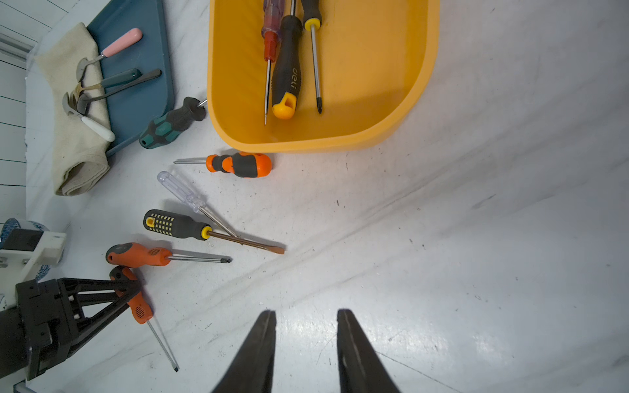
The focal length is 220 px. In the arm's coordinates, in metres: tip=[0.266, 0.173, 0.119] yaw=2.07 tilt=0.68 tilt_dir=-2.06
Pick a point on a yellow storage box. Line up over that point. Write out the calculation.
Yellow storage box: at (306, 146)
Spot straight below the gripper: (355, 269)
Gap right in the image ≈ -0.017 m
Gap up in the image ≈ 0.084 m
Image right, in the arm's axes = (cos(yaw), sin(yaw)) = (cos(2.07), sin(2.07)) = (-0.479, 0.878)
Image up, in the arm's axes = (-sin(yaw), cos(yaw)) = (-0.878, -0.479)
Move = gap right × image right + gap up × image up = -0.017 × (-0.479, 0.878) + 0.084 × (-0.878, -0.479) = (-0.066, -0.055) m
Target = tip + move = (0.266, 0.173) + (-0.066, -0.055) = (0.200, 0.118) m
Distance to move = √((-0.066)² + (-0.055)²) = 0.086 m
Lined up to begin with (within 0.02 m)? 0.086 ≥ 0.02, so no
